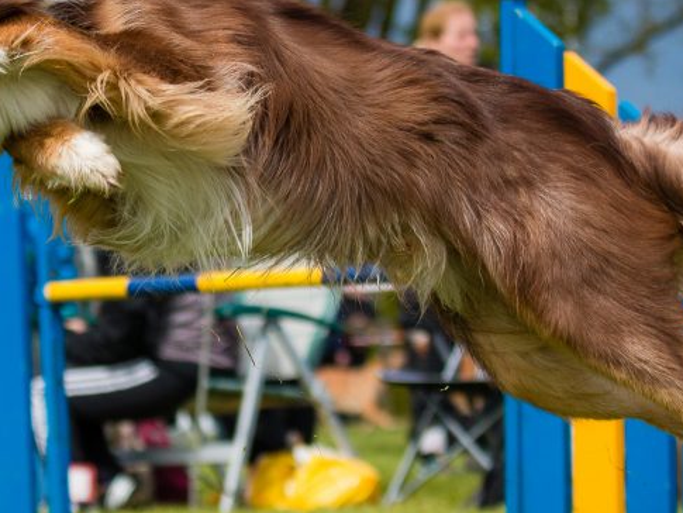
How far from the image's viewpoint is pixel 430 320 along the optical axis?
8586 millimetres

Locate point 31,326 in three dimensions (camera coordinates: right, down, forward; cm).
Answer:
(-117, 26, 622)

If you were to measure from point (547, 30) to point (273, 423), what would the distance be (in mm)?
4880

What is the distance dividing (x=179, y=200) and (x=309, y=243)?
1.09 feet

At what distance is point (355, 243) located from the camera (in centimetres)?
402

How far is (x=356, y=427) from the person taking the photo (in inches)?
609

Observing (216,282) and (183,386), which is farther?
(183,386)

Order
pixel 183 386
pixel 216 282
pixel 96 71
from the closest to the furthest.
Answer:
pixel 96 71 → pixel 216 282 → pixel 183 386

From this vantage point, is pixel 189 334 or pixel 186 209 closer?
pixel 186 209

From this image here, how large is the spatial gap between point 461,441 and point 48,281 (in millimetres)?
3094

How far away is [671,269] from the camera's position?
13.8 feet

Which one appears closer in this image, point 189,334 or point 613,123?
point 613,123

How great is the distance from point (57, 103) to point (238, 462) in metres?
4.81

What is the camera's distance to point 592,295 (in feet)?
13.2

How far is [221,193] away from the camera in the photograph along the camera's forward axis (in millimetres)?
3963

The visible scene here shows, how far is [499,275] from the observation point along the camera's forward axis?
4016 mm

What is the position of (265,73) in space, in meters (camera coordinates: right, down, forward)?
(-0.18, -0.43, 3.85)

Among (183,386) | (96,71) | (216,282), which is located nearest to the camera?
(96,71)

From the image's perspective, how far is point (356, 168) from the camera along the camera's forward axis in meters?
3.93

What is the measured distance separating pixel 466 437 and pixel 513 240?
15.8 ft

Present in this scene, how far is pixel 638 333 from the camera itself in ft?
13.2

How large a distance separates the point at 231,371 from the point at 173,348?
20.3 inches

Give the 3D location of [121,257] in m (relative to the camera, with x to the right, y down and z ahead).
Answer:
(-0.57, 0.00, 4.25)
